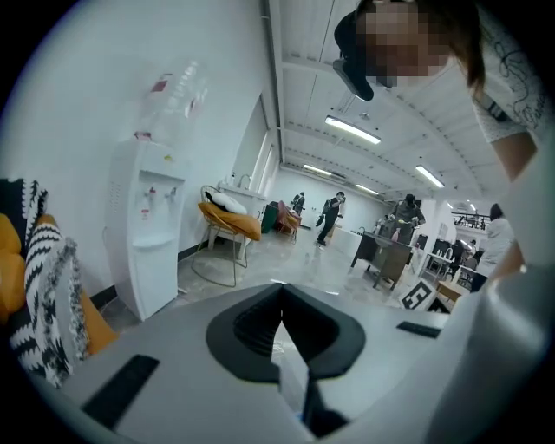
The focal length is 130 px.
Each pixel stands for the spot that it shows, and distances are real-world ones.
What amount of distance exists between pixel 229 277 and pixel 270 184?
396.4 centimetres

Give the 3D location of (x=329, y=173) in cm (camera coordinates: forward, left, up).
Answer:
(438.4, -177.7, 171.6)

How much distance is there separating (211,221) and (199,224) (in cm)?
37.7

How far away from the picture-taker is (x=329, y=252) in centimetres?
295.0

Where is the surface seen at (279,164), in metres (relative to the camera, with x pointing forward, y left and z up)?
(4.549, 0.028, 2.094)

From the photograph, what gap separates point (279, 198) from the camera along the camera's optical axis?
4723 mm

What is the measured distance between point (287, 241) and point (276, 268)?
4.653 feet

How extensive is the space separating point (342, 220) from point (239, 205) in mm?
4496

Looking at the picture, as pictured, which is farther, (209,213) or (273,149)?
(273,149)

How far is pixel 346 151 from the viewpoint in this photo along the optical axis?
3.401 meters

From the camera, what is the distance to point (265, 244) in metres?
2.284

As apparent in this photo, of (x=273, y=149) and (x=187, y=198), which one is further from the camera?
(x=273, y=149)

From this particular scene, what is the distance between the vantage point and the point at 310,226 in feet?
15.458

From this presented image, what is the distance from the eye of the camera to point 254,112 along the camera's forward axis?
1.863 m

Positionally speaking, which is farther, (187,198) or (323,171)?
(323,171)

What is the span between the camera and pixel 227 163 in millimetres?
1420

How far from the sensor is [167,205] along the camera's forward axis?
0.499 metres
